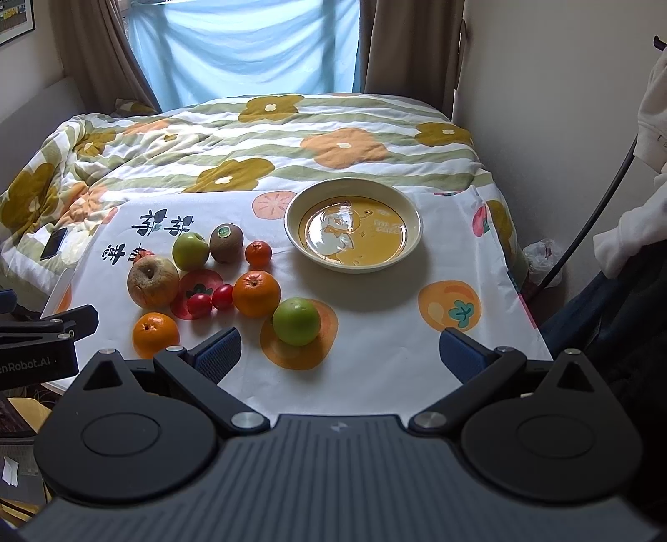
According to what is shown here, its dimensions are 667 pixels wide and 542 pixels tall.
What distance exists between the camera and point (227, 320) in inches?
14.32

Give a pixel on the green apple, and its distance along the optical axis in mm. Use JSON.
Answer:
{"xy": [296, 321], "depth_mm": 326}

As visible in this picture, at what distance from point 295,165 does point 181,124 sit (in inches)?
26.32

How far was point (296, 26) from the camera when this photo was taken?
4.182 feet

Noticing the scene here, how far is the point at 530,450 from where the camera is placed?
0.04 metres

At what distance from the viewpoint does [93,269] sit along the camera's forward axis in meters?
0.41

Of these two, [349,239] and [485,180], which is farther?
[485,180]

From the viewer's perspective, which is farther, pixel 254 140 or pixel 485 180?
pixel 254 140

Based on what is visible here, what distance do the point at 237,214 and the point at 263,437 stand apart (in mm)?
482

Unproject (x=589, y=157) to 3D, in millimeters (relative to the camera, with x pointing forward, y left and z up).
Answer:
(597, -678, 270)

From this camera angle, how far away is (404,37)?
119.7cm

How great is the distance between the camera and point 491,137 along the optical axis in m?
1.11

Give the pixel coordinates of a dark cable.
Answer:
(591,220)

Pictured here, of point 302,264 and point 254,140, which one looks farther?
point 254,140

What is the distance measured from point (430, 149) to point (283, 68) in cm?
100.7

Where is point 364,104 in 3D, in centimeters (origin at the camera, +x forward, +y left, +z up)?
(121.2, -11.5, 65.4)

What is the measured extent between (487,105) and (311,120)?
2.441 ft

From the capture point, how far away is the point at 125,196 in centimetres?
84.8

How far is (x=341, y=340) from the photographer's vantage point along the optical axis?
35.1cm
